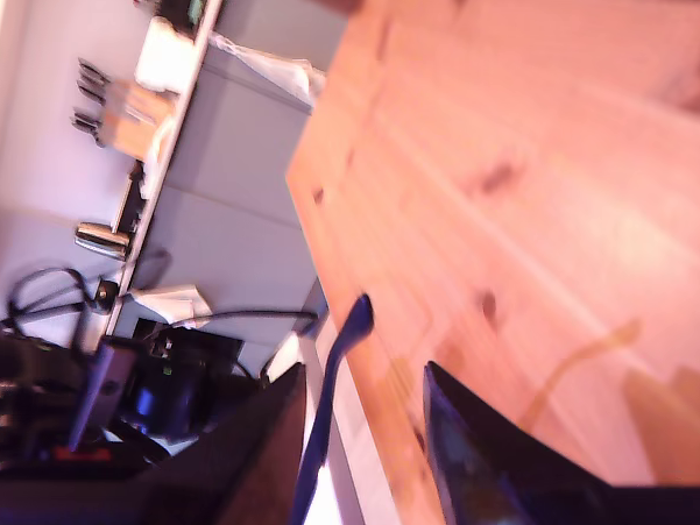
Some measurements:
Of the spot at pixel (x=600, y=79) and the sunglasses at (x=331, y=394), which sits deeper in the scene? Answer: the sunglasses at (x=331, y=394)
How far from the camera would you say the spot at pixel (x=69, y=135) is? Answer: 218.4 centimeters
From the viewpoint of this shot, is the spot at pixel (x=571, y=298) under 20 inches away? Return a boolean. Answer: true
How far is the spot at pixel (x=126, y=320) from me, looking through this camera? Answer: 231.4 centimeters
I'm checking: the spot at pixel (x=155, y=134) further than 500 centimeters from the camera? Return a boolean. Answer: false
